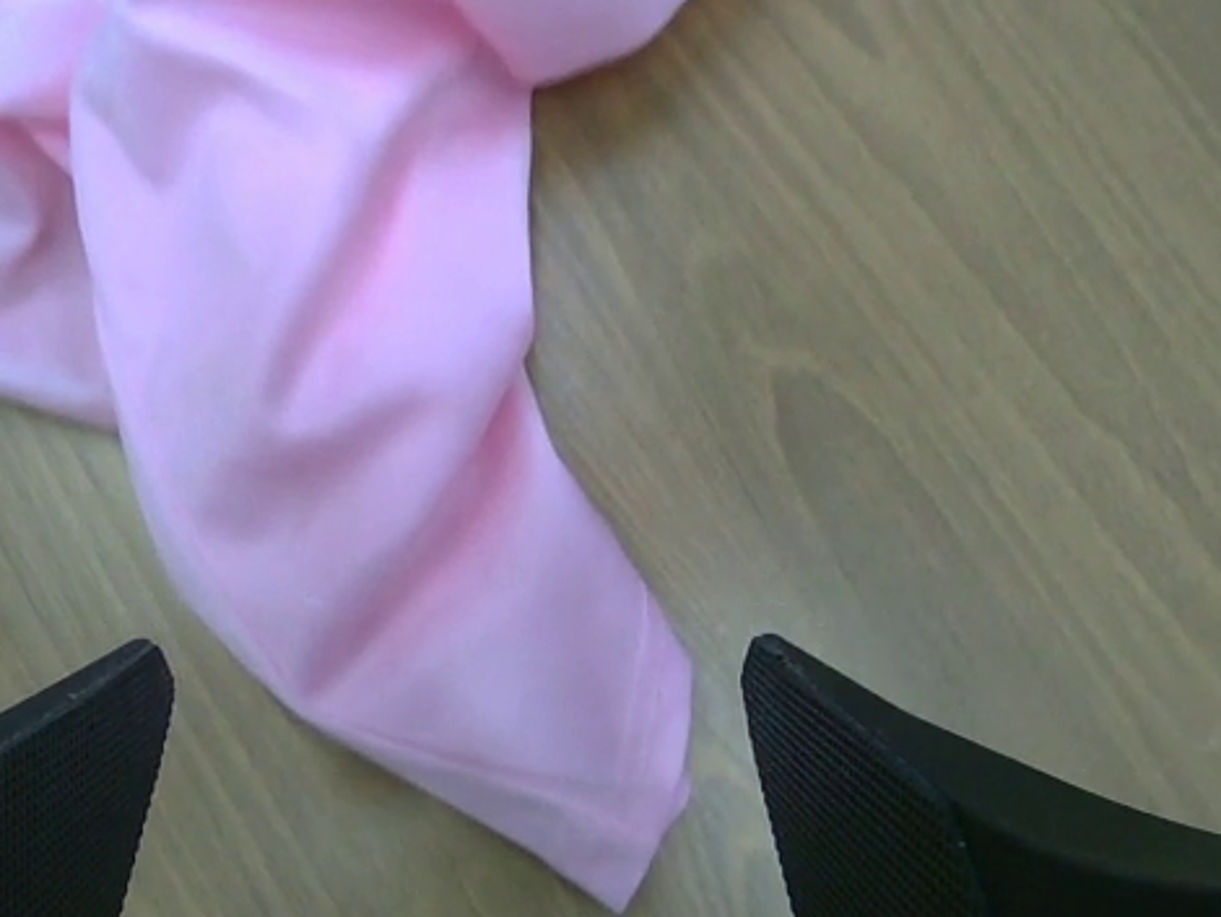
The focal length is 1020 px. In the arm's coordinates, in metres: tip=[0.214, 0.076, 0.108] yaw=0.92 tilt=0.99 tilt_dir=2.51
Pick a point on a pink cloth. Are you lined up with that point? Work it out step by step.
Pink cloth: at (167, 170)
Where the gripper would land, going straight down: (470, 657)
Gap right in the picture ~ -0.061 m
Gap up in the picture ~ 0.102 m
Picture right, in the arm's axes = (cos(yaw), sin(yaw)) = (cos(0.92), sin(0.92)) = (0.606, 0.796)
Picture up, in the arm's axes = (-sin(yaw), cos(yaw)) = (-0.796, 0.606)
Move = gap right * picture right + gap up * picture up = -0.061 * (0.606, 0.796) + 0.102 * (-0.796, 0.606) = (-0.118, 0.013) m
Goal = tip + move = (0.214, 0.076) + (-0.118, 0.013) = (0.096, 0.089) m
Length of the move = sqrt((-0.118)**2 + 0.013**2) = 0.119 m
Lined up (within 0.02 m)? 0.119 >= 0.02, so no
